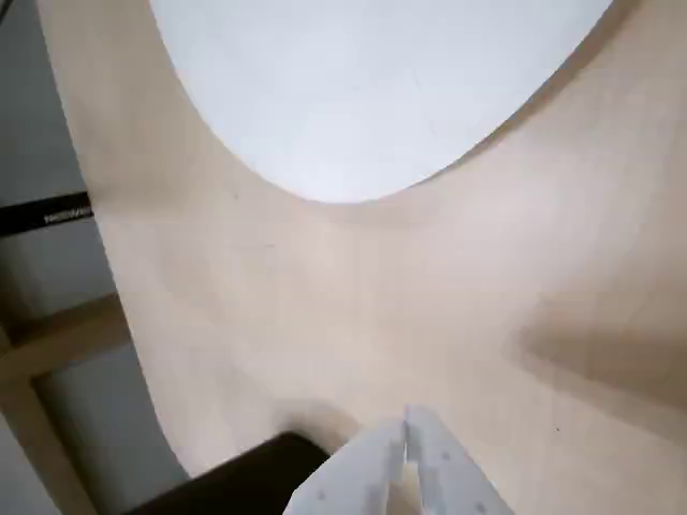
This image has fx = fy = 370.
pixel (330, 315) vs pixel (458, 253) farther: pixel (330, 315)
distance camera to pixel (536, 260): 3.6 in
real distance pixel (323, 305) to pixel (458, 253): 2.6 in
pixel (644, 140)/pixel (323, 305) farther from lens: pixel (323, 305)
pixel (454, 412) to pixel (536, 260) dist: 2.4 in
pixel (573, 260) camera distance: 3.4 in
